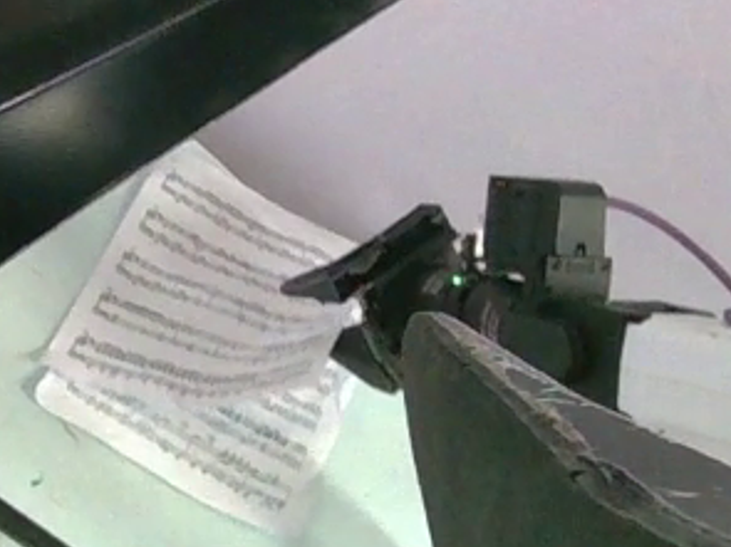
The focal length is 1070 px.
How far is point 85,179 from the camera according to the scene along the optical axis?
0.21m

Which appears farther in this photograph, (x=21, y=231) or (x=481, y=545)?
(x=21, y=231)

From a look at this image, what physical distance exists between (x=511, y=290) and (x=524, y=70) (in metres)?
0.25

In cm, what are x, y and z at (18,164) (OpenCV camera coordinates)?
(-6.9, -2.2, 20.4)

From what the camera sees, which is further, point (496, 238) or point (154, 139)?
point (496, 238)

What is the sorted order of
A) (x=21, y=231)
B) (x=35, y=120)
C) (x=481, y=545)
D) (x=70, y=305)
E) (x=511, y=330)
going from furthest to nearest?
(x=70, y=305) > (x=511, y=330) > (x=35, y=120) > (x=21, y=231) > (x=481, y=545)

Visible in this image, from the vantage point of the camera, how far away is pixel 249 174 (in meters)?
1.04

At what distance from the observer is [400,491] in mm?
831

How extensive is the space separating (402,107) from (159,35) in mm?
667

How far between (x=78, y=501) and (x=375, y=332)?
22.7 cm

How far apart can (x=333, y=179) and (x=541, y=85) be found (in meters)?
0.22

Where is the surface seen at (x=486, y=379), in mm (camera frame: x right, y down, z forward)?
(12, 11, 118)

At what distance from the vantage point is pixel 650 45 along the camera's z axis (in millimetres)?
789

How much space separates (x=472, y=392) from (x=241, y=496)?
2.154ft

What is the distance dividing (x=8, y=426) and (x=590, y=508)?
67.4 cm

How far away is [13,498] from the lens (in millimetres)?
674

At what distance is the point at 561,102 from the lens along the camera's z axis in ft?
2.75

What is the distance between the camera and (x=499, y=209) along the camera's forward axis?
26.36 inches

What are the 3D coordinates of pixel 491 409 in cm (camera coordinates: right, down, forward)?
(1.2, 1.4, 11.5)

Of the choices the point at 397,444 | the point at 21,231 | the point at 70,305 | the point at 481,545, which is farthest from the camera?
the point at 397,444

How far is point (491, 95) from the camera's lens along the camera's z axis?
86.8cm

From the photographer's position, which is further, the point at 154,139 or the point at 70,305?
the point at 70,305

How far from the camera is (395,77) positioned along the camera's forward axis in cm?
90.5
